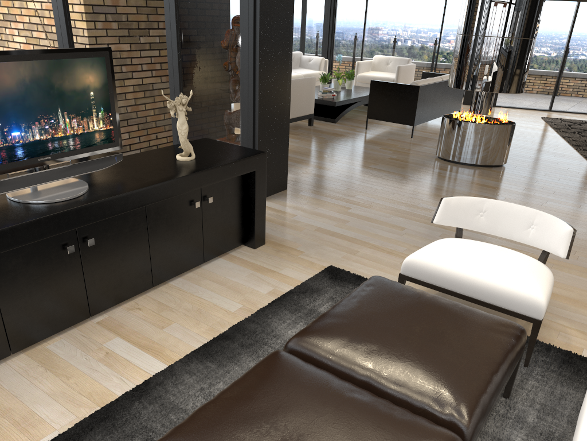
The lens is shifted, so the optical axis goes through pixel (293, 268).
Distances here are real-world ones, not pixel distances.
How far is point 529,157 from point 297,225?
424 centimetres

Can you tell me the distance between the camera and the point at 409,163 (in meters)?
6.37

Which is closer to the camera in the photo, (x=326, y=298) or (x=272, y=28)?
(x=326, y=298)

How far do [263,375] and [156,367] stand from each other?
3.15 ft

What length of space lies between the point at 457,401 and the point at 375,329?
48cm

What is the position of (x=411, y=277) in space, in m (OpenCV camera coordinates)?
(0.69, 0.05, 2.96)

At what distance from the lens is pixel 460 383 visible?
1.89m

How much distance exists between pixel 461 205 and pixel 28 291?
8.30 feet

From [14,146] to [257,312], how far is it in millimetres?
1571

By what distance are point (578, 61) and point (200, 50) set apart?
9.13 metres

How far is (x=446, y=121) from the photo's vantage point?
638 cm

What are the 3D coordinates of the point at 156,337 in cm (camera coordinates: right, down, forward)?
(-77, 39, 285)

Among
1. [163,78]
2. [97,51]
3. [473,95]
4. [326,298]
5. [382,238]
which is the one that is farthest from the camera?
[473,95]

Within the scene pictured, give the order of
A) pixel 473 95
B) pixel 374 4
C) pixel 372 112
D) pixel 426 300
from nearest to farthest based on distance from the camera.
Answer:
pixel 426 300, pixel 473 95, pixel 372 112, pixel 374 4

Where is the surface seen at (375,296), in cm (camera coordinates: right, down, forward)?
(39, 13, 242)

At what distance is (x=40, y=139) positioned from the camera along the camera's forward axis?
103 inches

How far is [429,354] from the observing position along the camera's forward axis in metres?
2.02

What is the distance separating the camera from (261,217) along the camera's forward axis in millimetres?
3878

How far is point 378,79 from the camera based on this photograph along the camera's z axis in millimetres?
10324

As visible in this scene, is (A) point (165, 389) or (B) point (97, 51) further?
(B) point (97, 51)

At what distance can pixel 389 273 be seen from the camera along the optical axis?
3.68 m

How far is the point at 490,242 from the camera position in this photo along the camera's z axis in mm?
4263
